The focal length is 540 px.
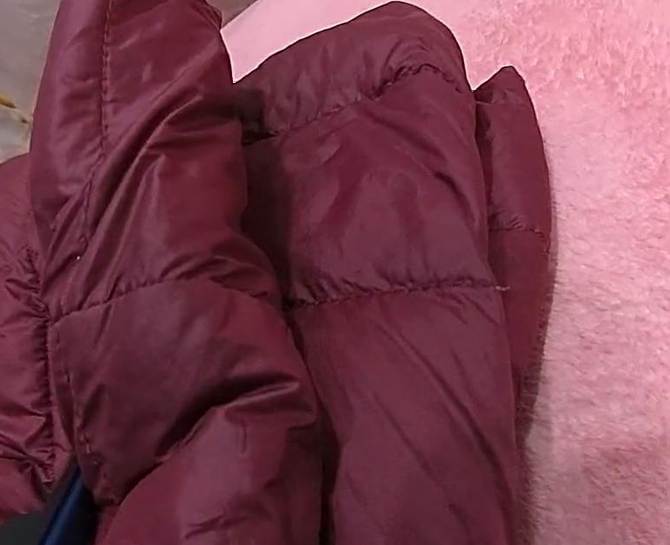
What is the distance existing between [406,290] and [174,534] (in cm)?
6.0

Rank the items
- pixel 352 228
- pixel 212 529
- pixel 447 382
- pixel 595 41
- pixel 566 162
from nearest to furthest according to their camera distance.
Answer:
pixel 212 529, pixel 447 382, pixel 352 228, pixel 566 162, pixel 595 41

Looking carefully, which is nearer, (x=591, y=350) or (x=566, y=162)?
(x=591, y=350)

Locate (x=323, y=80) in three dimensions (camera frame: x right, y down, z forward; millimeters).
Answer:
(-2, -51, 137)

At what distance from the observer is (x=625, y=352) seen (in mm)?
104

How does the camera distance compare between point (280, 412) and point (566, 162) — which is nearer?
point (280, 412)

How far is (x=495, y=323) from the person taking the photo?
0.315 feet

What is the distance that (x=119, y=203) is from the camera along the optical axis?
0.304 ft

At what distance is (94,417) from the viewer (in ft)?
0.278

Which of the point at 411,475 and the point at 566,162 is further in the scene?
the point at 566,162

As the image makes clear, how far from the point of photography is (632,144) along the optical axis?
0.440ft

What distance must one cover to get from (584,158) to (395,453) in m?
0.108

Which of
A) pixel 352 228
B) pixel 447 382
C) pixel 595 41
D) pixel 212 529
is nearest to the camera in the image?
pixel 212 529

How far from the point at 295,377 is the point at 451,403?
2.7 centimetres

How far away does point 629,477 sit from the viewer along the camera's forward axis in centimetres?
8.8

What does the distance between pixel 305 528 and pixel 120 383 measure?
0.039 metres

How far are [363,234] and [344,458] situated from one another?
1.76 inches

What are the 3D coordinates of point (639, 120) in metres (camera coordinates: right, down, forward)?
(0.091, -0.046, 0.137)

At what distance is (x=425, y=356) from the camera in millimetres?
93

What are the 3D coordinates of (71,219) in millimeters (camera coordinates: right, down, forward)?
(-50, -11, 95)

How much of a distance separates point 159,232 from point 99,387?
2.9 centimetres

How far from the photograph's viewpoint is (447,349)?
3.66 inches

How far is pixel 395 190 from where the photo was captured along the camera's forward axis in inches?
4.33
